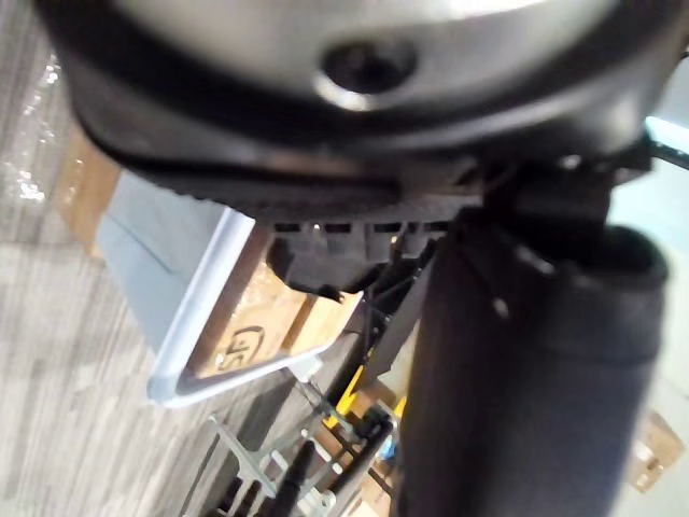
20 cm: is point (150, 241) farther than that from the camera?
Yep

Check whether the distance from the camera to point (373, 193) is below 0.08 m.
Yep

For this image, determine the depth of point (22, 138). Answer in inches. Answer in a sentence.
Point (22, 138) appears at a camera distance of 23.0 in.

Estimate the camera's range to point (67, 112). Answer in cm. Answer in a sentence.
Along the camera's viewing axis, point (67, 112) is 54.3 cm out.

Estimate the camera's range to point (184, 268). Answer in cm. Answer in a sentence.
Along the camera's viewing axis, point (184, 268) is 39.3 cm out.

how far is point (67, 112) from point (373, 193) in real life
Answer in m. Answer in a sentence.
The estimated distance from point (67, 112) to point (373, 193) is 0.748 m.

